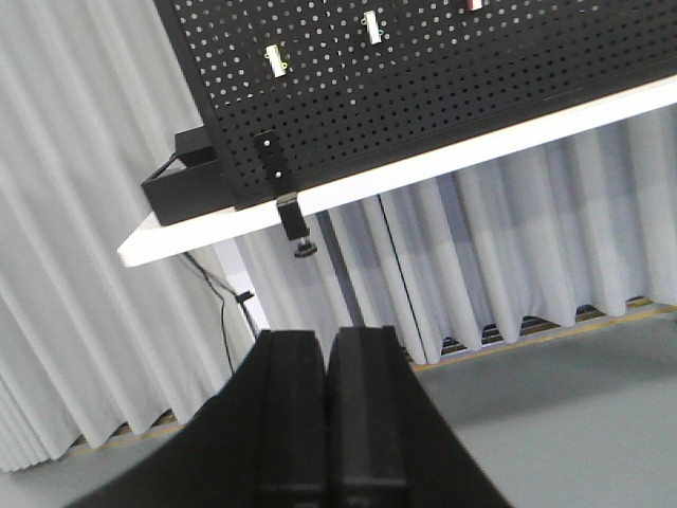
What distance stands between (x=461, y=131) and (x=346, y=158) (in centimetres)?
16.0

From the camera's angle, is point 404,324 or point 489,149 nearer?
point 489,149

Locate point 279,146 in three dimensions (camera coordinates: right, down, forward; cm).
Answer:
(-6.6, -11.6, 71.3)

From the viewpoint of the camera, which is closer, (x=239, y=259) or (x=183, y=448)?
(x=183, y=448)

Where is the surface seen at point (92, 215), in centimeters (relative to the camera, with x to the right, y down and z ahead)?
(-67.9, -4.5, 150.6)

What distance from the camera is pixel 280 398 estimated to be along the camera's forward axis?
0.305ft

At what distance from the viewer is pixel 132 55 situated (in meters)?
1.343

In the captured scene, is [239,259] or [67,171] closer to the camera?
[239,259]

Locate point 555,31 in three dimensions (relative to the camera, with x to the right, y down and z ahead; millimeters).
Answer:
(289, -254, 666)

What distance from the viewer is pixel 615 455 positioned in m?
1.147

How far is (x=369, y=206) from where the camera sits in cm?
142.3

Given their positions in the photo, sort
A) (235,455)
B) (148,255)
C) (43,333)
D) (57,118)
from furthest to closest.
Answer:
(43,333)
(57,118)
(148,255)
(235,455)

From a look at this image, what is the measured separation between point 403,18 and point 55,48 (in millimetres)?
1064

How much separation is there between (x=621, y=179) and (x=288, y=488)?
158.8 cm

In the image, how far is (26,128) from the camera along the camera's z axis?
1418 millimetres

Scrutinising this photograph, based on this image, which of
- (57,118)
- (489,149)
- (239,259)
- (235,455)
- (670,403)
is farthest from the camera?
(57,118)

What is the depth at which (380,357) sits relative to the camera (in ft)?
0.341

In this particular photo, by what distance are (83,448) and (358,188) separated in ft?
5.189

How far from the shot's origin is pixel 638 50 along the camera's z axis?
0.672 meters

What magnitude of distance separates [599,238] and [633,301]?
0.869 ft

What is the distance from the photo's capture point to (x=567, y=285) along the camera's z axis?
1.514 m

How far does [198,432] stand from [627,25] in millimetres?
765

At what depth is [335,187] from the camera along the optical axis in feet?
2.319
